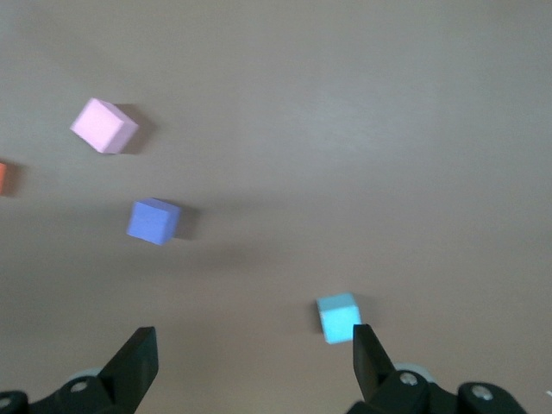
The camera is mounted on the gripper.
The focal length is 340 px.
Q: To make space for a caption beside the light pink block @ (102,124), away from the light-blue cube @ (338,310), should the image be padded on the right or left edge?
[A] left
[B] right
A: A
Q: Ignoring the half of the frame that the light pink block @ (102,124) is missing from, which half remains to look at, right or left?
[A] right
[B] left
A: B
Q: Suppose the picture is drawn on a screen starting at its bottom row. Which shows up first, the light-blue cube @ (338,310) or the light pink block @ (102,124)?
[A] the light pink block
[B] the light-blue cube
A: B
